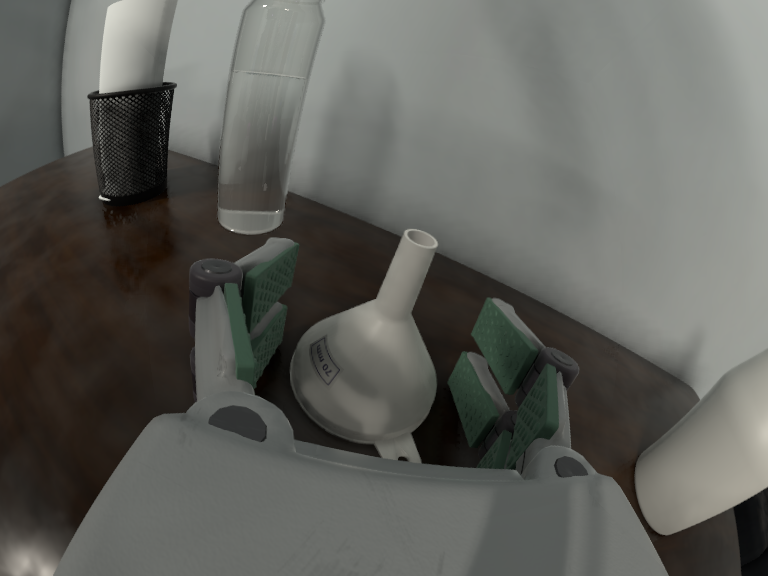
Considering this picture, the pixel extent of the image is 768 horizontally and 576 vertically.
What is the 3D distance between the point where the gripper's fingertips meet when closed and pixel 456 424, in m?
0.061

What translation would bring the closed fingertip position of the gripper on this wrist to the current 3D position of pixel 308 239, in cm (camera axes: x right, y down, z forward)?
(-5.6, -5.5, 9.5)

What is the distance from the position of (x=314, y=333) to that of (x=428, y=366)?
0.174ft

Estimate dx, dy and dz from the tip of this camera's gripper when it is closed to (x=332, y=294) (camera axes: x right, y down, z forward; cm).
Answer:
(-3.0, -1.5, 5.5)

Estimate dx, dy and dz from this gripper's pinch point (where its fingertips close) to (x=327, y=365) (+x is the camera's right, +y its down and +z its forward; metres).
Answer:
(-0.021, 0.012, -0.013)

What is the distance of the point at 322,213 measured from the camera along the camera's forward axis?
0.861 ft

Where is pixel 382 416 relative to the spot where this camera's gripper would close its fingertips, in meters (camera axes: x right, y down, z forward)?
(0.001, 0.032, -0.015)

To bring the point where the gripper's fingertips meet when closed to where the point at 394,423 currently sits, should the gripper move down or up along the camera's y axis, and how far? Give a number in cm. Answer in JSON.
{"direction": "down", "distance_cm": 3.6}

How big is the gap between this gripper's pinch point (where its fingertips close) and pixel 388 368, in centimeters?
2.0

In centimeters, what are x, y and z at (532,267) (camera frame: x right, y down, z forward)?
(13.1, -1.8, 24.6)

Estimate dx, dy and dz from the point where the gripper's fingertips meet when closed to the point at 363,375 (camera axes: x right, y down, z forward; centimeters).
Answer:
(-0.6, 1.4, -1.7)

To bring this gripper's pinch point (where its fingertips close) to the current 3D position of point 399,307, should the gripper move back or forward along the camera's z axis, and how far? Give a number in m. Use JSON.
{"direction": "back", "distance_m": 0.021}

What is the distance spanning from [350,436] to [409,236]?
82 mm

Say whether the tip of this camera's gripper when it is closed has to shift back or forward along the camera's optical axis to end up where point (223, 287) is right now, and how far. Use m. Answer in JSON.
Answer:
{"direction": "back", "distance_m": 0.055}

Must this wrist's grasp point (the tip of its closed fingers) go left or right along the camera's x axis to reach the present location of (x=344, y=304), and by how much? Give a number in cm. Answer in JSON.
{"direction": "left", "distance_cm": 2.2}

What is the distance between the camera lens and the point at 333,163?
0.257 m

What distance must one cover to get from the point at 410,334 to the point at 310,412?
0.175ft

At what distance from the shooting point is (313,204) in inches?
10.72

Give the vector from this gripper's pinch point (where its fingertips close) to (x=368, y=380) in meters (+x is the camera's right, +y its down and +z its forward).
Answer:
(-0.005, 0.016, -0.017)

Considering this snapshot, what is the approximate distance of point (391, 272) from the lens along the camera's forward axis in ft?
0.337
